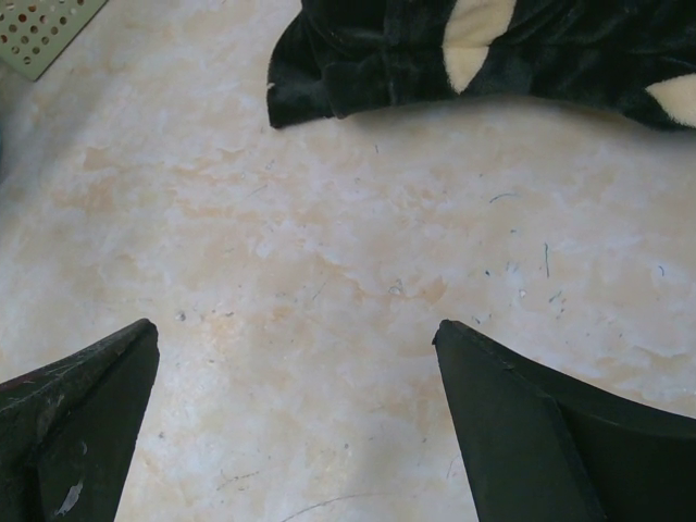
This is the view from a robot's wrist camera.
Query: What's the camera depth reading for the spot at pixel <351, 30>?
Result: ~13.0 inches
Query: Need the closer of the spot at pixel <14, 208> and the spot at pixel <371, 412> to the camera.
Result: the spot at pixel <371, 412>
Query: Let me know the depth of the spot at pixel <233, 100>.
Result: ~17.0 inches
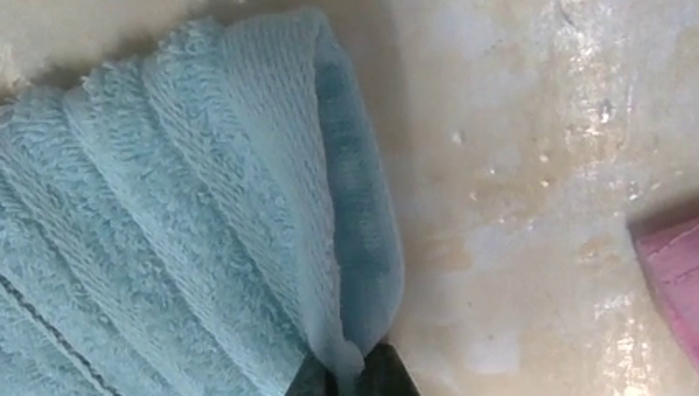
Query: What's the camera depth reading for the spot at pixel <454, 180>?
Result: ~5.0 inches
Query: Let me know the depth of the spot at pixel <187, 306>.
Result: ~5.3 inches
